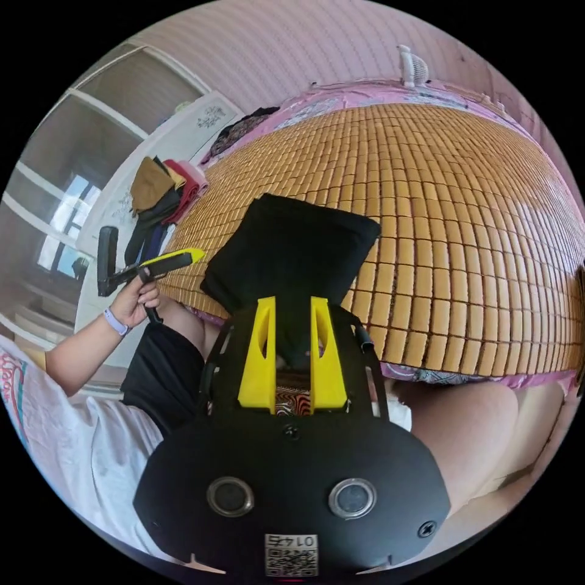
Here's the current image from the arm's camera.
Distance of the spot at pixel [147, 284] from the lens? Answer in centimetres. 23.8 centimetres
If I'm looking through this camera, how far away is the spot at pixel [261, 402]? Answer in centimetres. 5.8 centimetres
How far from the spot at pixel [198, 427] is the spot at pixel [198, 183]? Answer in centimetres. 83.6 centimetres
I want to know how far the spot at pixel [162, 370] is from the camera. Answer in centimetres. 26.8 centimetres
